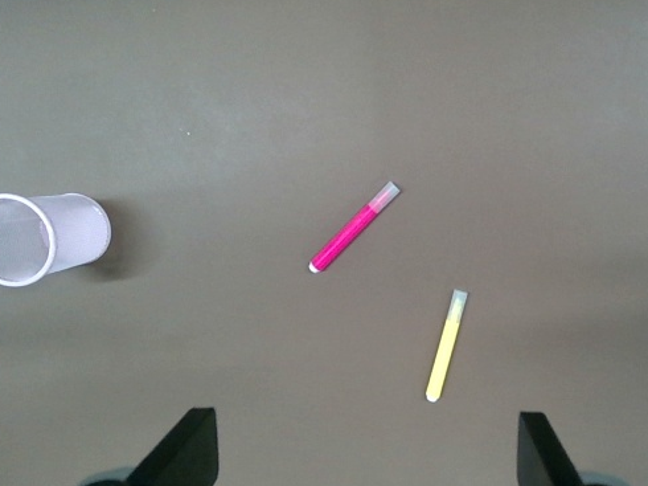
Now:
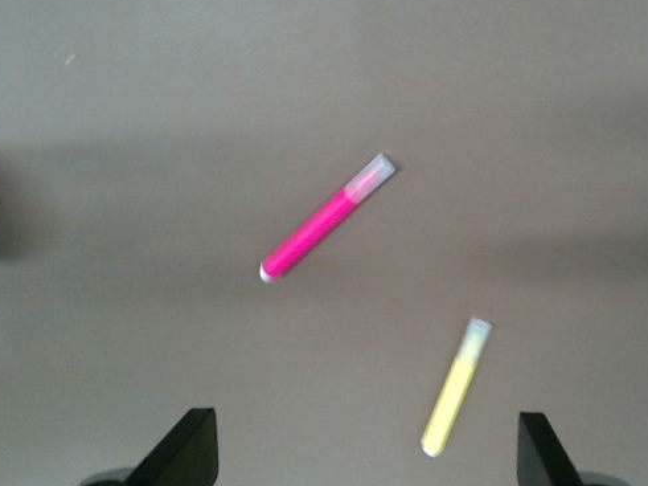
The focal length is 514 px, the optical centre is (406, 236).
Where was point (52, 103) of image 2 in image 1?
[169, 163]
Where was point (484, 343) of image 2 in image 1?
[464, 307]
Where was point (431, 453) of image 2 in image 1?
[432, 399]
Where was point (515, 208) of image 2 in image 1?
[476, 211]
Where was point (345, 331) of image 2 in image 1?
[368, 309]
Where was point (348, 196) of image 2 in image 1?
[371, 208]
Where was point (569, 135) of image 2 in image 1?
[503, 163]
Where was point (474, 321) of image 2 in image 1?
[456, 291]
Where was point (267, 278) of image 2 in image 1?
[314, 271]
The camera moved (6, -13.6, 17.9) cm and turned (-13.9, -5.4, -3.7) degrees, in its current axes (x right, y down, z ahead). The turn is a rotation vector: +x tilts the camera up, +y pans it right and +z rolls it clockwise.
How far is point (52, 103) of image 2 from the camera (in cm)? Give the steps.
In image 1: (169, 163)
Lens distortion: small
Corrected for the turn = (169, 163) rotated by (13.9, 5.4, 3.7) degrees = (221, 20)
Shift in x = 221 - 52 = 169 px
Pixels from centre = 221 - 406 = -185 px
Depth = (focal length * move right - pixels from centre * move ahead) / shift = (514 * 6 - (-185) * 17.9) / 169 = (3084 - (-3311.5)) / 169 = 6395.5 / 169 = 37.8 cm
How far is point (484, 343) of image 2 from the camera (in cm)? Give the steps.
In image 1: (464, 307)
Lens distortion: small
Corrected for the turn = (464, 307) rotated by (13.9, 5.4, 3.7) degrees = (513, 187)
Shift in y = 187 - 343 = -156 px
Pixels from centre = 187 - 236 = -49 px
Depth = (focal length * move down - pixels from centre * move ahead) / shift = (514 * (-13.6) - (-49) * 17.9) / (-156) = (-6990.4 - (-877.1)) / (-156) = -6113.3 / (-156) = 39.2 cm
